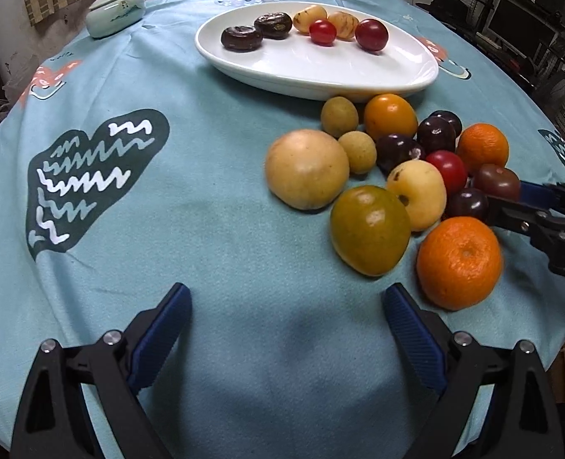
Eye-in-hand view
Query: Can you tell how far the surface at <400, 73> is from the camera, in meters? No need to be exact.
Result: About 0.21 m.
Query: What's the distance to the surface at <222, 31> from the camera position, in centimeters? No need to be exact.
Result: About 22 cm.
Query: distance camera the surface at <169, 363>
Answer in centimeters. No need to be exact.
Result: About 10 cm.
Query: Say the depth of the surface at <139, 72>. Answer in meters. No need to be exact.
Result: About 0.21 m.
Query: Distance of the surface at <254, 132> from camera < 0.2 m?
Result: Yes.
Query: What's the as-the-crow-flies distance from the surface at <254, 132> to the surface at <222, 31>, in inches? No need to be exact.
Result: About 7 in.
